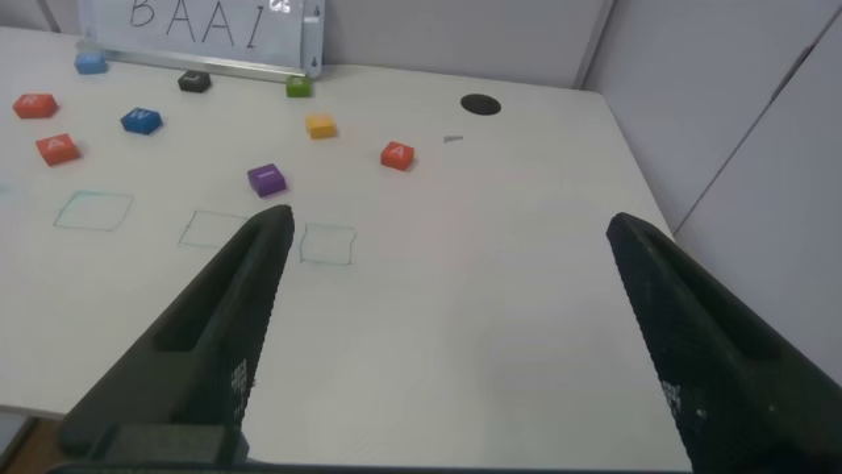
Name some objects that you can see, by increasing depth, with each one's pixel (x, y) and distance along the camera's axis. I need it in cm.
- purple cube: [266, 179], 44.0 cm
- red cube: [55, 150], 44.2 cm
- red cube: [396, 156], 49.0 cm
- red cube: [29, 105], 49.2 cm
- blue cube: [138, 120], 49.2 cm
- yellow cube: [319, 127], 51.5 cm
- black cube: [198, 82], 56.4 cm
- blue cube: [86, 63], 57.1 cm
- green cube: [296, 86], 57.6 cm
- small whiteboard: [271, 40], 59.3 cm

